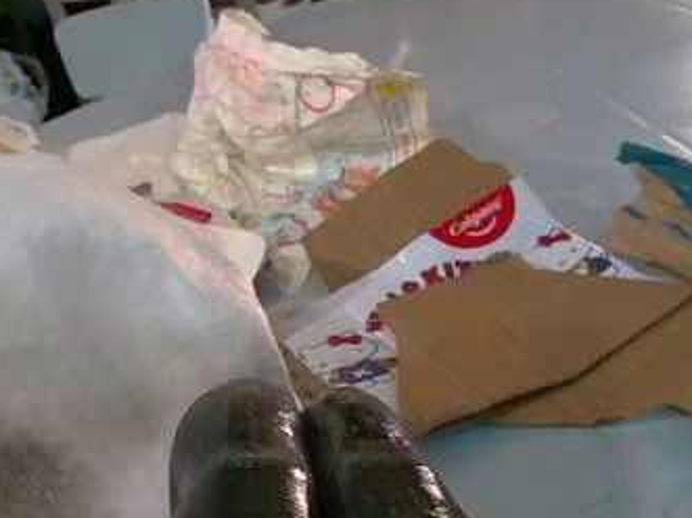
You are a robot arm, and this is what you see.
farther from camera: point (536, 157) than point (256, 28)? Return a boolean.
true
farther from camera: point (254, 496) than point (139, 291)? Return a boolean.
false
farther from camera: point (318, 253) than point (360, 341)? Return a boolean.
true
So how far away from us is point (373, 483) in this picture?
approximately 7.2 cm
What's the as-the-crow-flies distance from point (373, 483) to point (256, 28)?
approximately 31.6 cm
